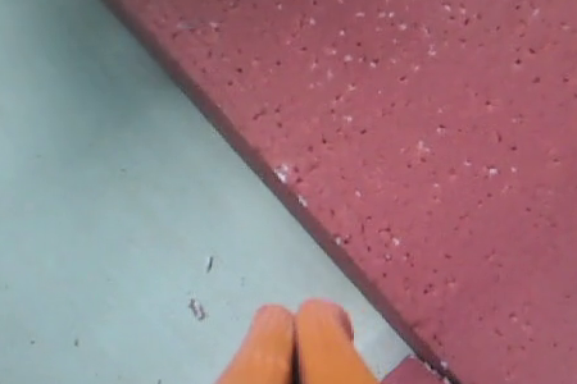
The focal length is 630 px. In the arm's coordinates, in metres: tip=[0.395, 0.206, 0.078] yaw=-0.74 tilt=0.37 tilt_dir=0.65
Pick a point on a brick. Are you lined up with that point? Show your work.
Brick: pixel (460, 85)
Where the gripper would land: (273, 279)
Offset right in the picture ≈ 0.048 m
Offset up in the picture ≈ 0.060 m
Picture right, in the arm's axes = (cos(yaw), sin(yaw)) = (cos(-0.74), sin(-0.74)) = (0.738, -0.674)
Picture up, in the arm's axes = (-sin(yaw), cos(yaw)) = (0.674, 0.738)
Move = offset right × picture right + offset up × picture up = 0.048 × (0.738, -0.674) + 0.060 × (0.674, 0.738) = (0.076, 0.012) m
Goal = tip + move = (0.395, 0.206) + (0.076, 0.012) = (0.471, 0.218) m
Length of the move = √(0.076² + 0.012²) = 0.077 m
Lined up (within 0.02 m)? 0.077 ≥ 0.02, so no
